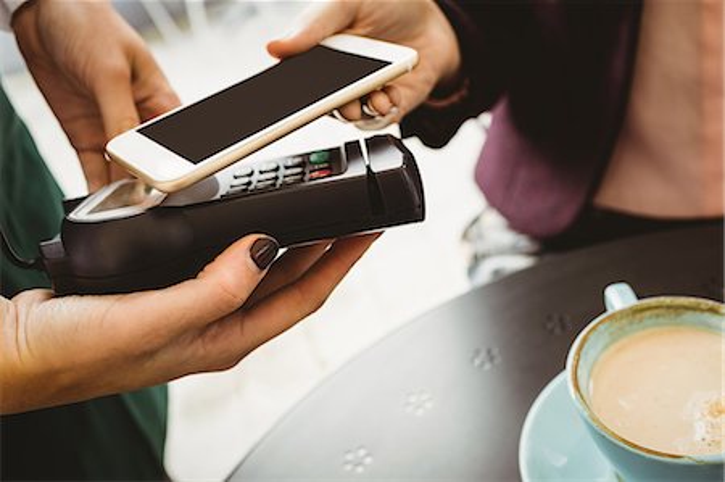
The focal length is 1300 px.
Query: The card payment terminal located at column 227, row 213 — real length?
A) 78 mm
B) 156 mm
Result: B)
